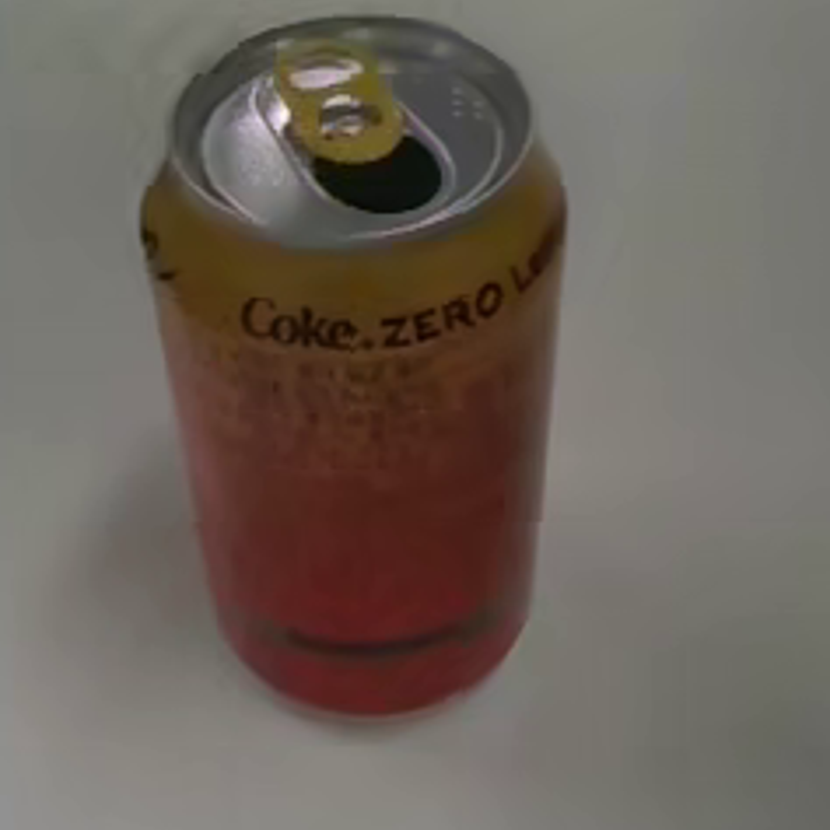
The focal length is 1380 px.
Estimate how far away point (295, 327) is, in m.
0.194
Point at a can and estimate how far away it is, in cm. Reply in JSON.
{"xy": [355, 285], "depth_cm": 19.2}
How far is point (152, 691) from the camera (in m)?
0.278
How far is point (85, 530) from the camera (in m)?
0.307
